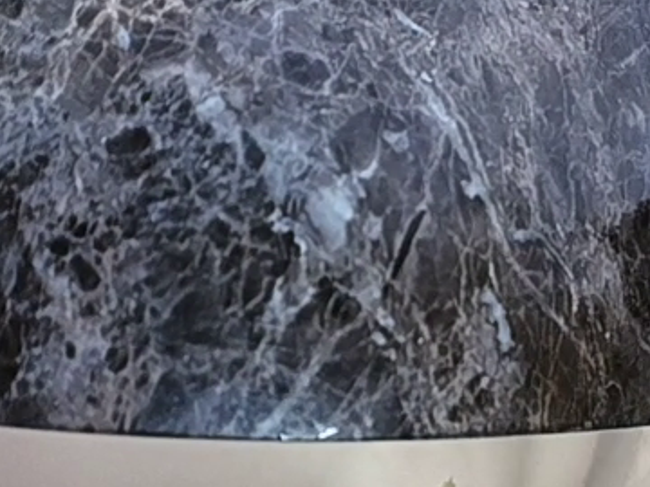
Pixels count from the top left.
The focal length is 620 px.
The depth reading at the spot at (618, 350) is 16 cm.
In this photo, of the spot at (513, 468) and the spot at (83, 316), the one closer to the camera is the spot at (83, 316).
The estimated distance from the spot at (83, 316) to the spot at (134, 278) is 1 cm.
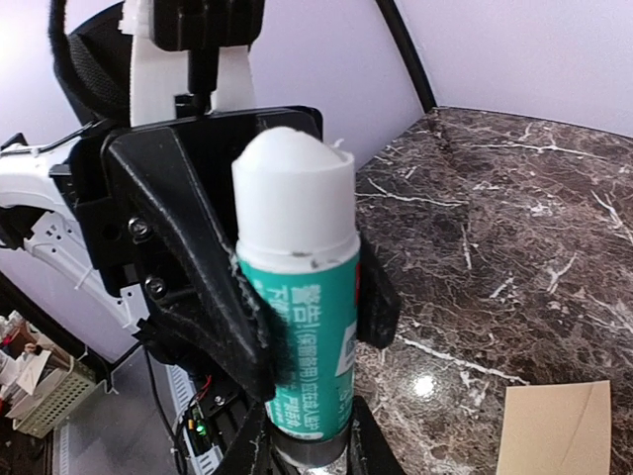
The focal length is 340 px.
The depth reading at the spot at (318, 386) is 7 cm.
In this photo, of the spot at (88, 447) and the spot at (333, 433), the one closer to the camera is the spot at (333, 433).
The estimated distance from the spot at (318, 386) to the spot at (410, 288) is 39 cm.
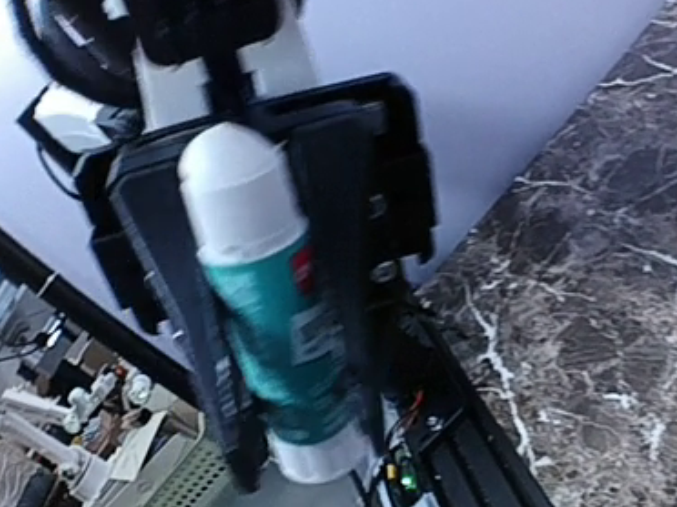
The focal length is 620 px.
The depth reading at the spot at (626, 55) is 69 cm.
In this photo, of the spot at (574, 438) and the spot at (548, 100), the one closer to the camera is the spot at (574, 438).
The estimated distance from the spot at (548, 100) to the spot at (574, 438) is 50 cm.
